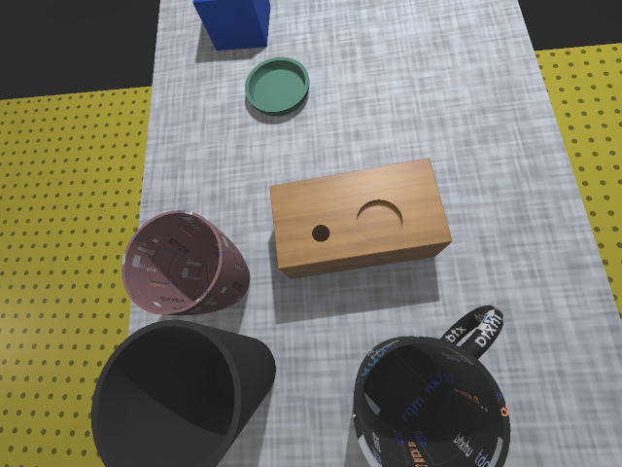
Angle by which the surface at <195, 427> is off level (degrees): 85 degrees
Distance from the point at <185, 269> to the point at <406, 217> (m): 0.175m
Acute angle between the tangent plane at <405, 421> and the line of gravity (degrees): 90 degrees
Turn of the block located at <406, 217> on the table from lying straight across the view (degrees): 8 degrees
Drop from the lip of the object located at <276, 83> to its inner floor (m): 0.009m
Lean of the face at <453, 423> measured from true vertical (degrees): 4 degrees
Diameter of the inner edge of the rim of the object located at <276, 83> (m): 0.055m
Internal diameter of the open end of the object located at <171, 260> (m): 0.060m
